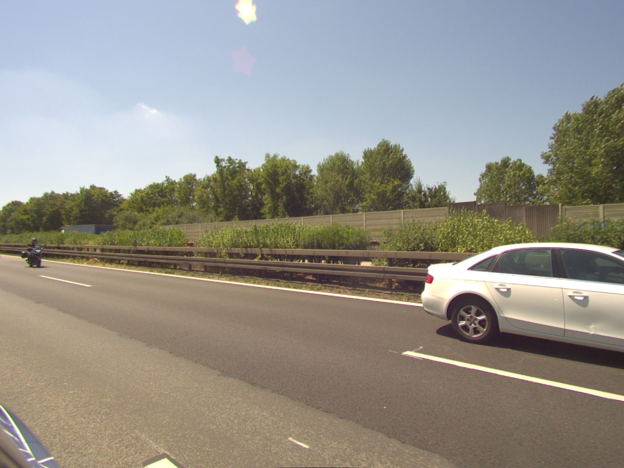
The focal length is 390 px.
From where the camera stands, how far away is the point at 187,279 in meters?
15.1

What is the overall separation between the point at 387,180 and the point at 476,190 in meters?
10.4

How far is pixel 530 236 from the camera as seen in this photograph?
8.65m

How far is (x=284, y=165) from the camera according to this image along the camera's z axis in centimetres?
4874

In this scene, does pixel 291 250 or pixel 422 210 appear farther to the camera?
pixel 422 210

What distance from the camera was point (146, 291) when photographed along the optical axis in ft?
37.7

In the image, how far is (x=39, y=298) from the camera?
1033cm

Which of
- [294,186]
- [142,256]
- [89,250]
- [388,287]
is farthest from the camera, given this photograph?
[294,186]

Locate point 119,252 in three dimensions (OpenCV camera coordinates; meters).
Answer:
(-12.09, 1.10, 24.78)

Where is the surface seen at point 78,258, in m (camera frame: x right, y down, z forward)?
(-16.45, 1.66, 27.87)

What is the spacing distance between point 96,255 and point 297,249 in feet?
55.7

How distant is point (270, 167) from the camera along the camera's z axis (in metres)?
50.1

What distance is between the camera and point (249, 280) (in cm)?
1384

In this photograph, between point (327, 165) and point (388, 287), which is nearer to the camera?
point (388, 287)

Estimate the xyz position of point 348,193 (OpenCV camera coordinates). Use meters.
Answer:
(4.79, -5.20, 51.17)

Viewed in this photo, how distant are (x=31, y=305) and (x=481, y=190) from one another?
41558 mm

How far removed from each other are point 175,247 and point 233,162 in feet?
149

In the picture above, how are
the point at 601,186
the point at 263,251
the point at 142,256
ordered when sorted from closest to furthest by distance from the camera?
1. the point at 263,251
2. the point at 142,256
3. the point at 601,186

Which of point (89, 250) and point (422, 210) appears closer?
point (89, 250)

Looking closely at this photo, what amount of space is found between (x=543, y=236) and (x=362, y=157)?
43.0 m

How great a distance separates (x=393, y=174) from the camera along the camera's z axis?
49.9 m

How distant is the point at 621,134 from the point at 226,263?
32.3 meters

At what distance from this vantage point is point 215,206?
2622 inches
